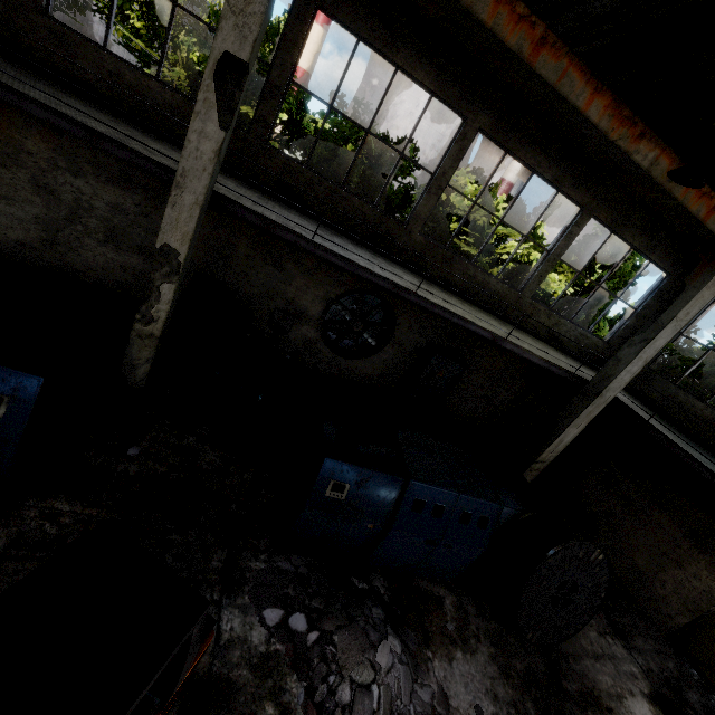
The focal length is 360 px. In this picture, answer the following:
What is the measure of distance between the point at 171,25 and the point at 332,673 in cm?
1086

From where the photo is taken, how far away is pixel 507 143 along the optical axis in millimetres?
8438

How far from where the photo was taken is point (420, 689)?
5043 millimetres

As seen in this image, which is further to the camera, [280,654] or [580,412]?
[580,412]

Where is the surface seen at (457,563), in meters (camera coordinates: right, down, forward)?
(1.86, 3.83, 6.64)

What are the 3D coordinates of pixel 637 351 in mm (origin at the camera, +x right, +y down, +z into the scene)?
(6562, -144, 8383)

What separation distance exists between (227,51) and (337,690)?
8.23 m

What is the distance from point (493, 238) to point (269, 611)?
1491cm

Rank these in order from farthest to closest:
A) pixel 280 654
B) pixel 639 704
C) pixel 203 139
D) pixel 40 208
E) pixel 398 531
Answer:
pixel 40 208, pixel 639 704, pixel 398 531, pixel 203 139, pixel 280 654

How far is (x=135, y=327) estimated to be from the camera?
6293mm

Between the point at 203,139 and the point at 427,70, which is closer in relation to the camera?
the point at 203,139

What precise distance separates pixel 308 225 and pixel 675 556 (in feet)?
39.9

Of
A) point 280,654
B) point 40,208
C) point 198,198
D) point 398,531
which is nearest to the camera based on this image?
point 280,654

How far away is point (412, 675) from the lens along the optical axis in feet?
16.8

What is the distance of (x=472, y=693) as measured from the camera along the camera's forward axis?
17.6ft

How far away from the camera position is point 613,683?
6836 mm

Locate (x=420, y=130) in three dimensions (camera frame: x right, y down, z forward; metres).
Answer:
(11.56, -41.65, 65.50)

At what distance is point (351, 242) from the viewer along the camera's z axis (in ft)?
28.2

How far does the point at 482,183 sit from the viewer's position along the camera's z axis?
17.4 metres

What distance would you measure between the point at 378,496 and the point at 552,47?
282 inches

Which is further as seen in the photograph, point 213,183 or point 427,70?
point 427,70

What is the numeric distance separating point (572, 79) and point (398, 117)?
7256 cm

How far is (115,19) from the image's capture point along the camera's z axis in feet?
47.1
